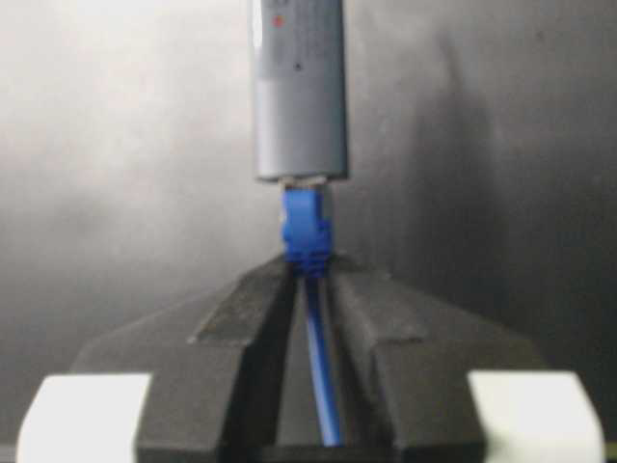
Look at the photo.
The point at 362,161 has a depth from the camera of 235mm.
Seen from the camera, the point at 554,128 lies at a depth of 226mm.
Between the point at 395,243 and the point at 60,140, the object deeper in the scene is the point at 60,140.
Of the two, the point at 153,41 and the point at 381,266, the one nearest the camera is the point at 381,266.
The z-distance from the camera to the point at 357,206 is 230mm.
